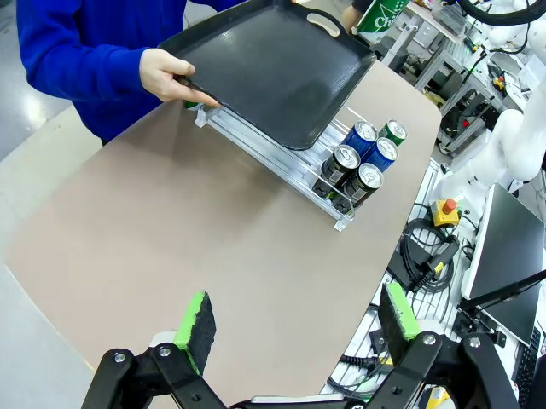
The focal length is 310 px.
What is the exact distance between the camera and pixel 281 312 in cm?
50.4

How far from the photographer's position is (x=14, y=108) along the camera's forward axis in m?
1.40

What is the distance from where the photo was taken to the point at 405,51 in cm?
216.7

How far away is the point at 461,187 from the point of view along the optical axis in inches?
34.13

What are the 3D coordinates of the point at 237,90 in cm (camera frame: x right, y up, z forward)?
(-5.7, 19.0, 47.4)

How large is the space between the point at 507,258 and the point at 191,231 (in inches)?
40.06

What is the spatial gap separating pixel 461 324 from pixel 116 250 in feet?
3.01

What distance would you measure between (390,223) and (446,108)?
6.443 ft

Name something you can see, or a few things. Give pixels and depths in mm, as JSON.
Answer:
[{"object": "tray", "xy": [273, 68], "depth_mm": 526}]

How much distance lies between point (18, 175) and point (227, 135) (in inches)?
56.45

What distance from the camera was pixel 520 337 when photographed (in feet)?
2.24

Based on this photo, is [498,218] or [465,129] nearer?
[498,218]

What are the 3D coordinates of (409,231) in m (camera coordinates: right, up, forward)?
(0.401, -0.068, 0.848)

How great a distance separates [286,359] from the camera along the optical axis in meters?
0.47

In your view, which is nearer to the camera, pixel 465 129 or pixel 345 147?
pixel 345 147

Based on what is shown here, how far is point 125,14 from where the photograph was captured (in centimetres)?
48.0

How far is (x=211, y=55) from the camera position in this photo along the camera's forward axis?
0.50 metres

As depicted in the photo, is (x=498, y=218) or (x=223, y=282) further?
(x=498, y=218)
